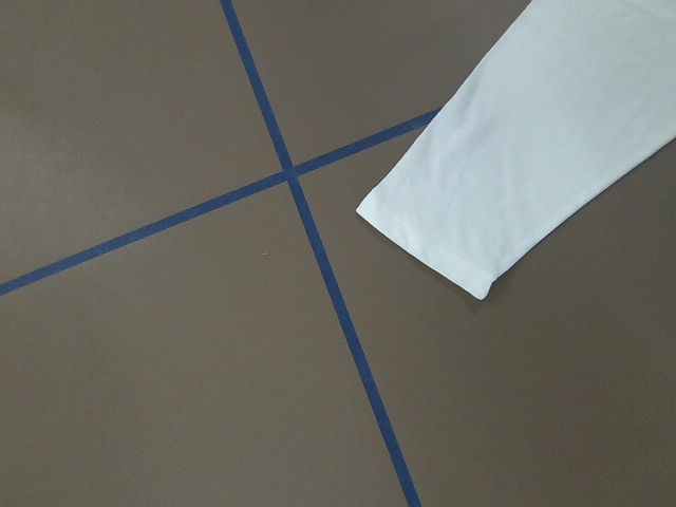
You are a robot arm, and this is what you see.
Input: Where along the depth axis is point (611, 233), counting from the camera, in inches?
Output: Approximately 16.2 in
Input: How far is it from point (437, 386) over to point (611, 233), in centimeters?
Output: Approximately 19.3 cm
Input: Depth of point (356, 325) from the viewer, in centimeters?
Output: Approximately 41.7 cm
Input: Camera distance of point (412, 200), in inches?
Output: Approximately 16.9 in
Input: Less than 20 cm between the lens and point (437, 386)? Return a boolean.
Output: False
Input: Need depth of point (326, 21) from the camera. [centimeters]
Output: Approximately 45.8 cm
